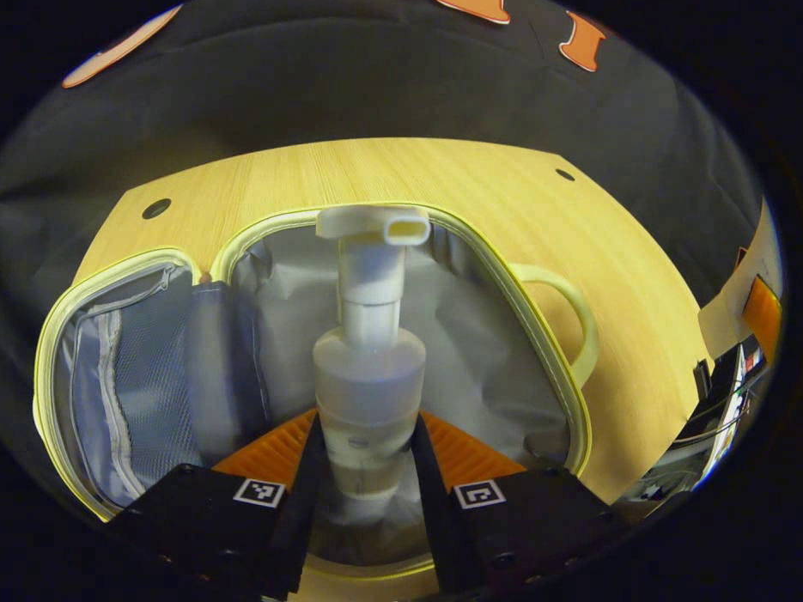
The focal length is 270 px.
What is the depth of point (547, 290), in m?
0.288
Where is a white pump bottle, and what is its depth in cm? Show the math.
Pixel: (368, 354)
Endpoints: (314, 360), (424, 363)
Apparent size = sqrt((424 - 314)^2 + (363 - 360)^2) = 110 px
Actual size ≈ 4.0 cm
Distance from the camera = focal length * actual size / apparent size = 270 * 4.0 / 110 = 9.8 cm
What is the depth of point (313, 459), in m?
0.092
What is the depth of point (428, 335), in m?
0.242
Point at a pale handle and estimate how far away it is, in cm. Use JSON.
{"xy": [532, 274], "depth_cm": 21.6}
